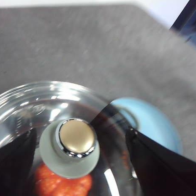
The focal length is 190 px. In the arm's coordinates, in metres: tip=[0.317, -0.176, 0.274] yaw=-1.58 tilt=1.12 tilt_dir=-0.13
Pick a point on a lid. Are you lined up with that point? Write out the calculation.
Lid: at (19, 120)
Going straight down, the gripper lands at: (60, 178)
Gap right in the picture: about -0.062 m
Gap up in the picture: about 0.103 m
Picture right, in the arm's axes = (cos(yaw), sin(yaw)) = (cos(-1.58), sin(-1.58)) = (-0.009, -1.000)
Picture up, in the arm's axes = (-sin(yaw), cos(yaw)) = (1.000, -0.009)
Move = gap right * picture right + gap up * picture up = -0.062 * (-0.009, -1.000) + 0.103 * (1.000, -0.009) = (0.104, 0.061) m
Goal = tip + move = (0.317, -0.176) + (0.104, 0.061) = (0.421, -0.115) m
Distance to move = sqrt(0.104^2 + 0.061^2) = 0.121 m
Lined up (within 0.02 m)? 0.121 >= 0.02, so no
